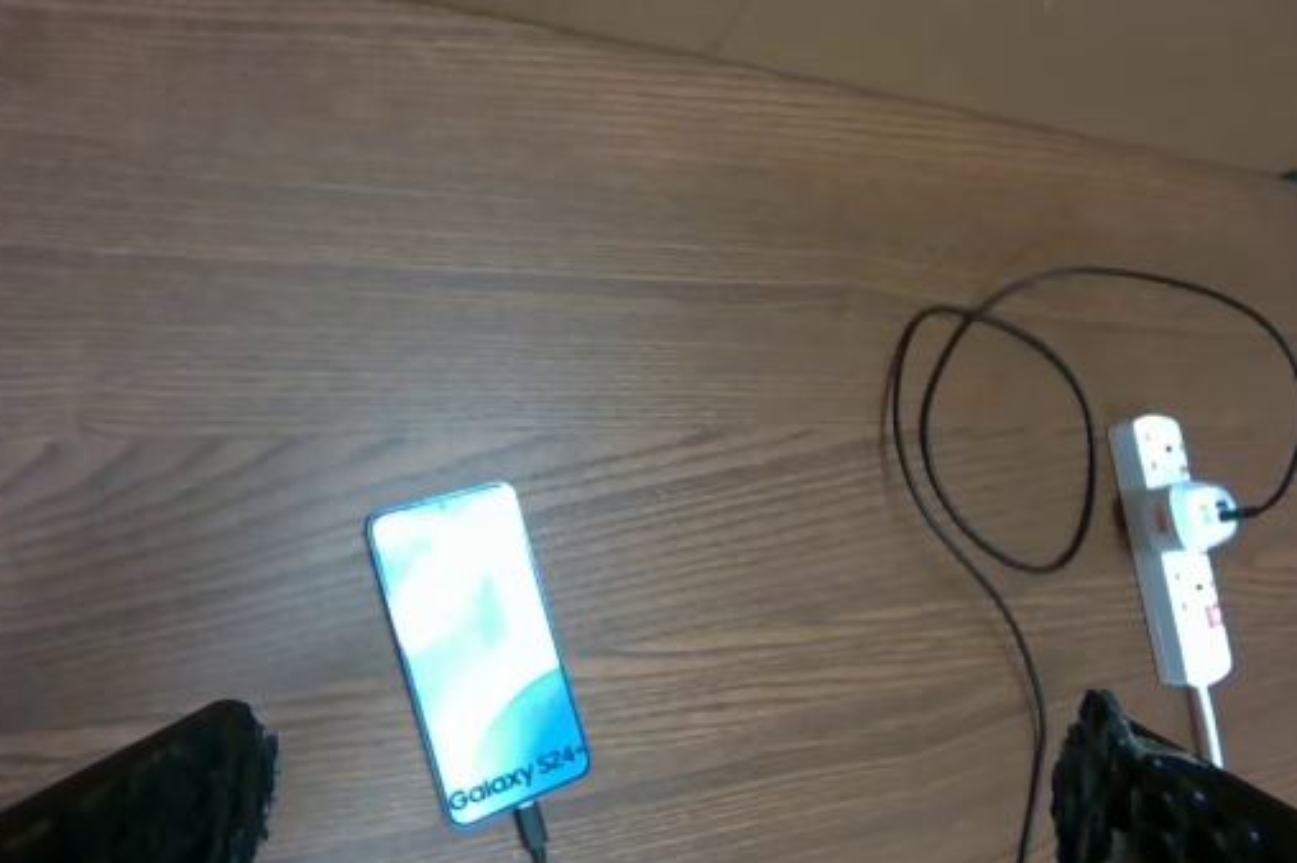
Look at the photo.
### How big is the phone along its longest side? Report lengths in centimetres. Number only.
15.6

### Edge to edge, how wide is the phone? Report lengths in centimetres. Number only.
7.3

